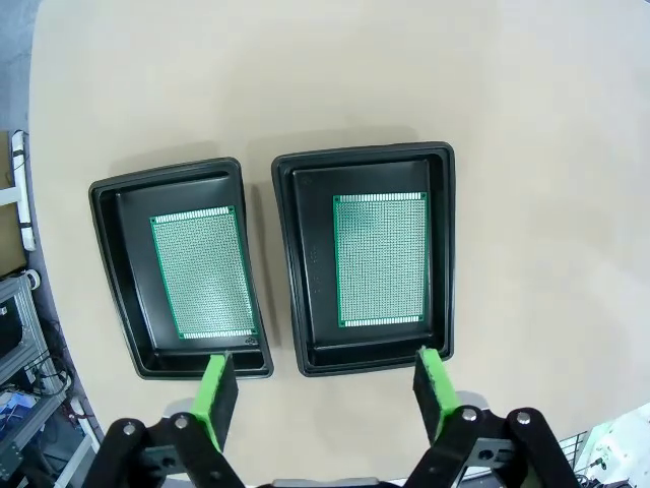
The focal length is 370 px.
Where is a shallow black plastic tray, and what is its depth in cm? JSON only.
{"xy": [308, 178], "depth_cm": 29.5}
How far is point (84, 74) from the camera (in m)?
0.261
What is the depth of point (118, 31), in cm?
25.3
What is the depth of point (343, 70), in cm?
27.4
